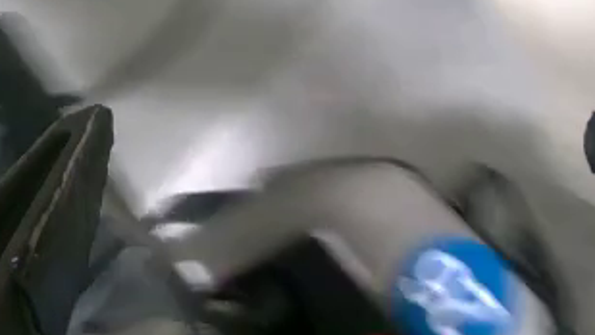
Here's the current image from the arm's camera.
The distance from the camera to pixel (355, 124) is 0.853 m.
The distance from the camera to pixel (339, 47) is 0.887 m.
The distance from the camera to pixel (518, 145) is 0.722 m.
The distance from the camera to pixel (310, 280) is 0.688 m.
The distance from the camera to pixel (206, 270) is 0.749 m.
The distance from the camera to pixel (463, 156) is 0.755 m.
